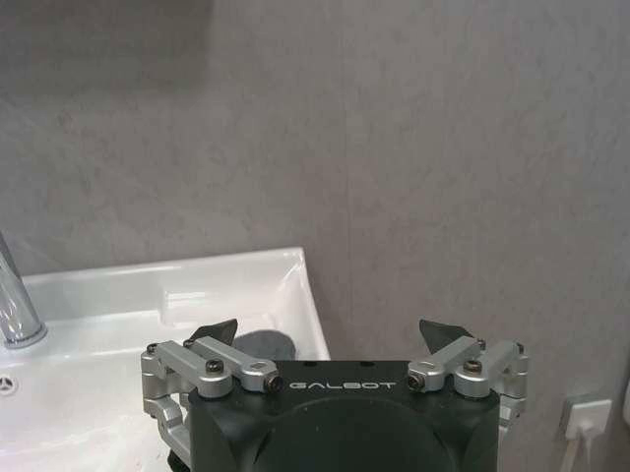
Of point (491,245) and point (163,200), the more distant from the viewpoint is point (491,245).
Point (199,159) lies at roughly 0.558 metres from the camera.
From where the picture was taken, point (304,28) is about 0.522 metres away.
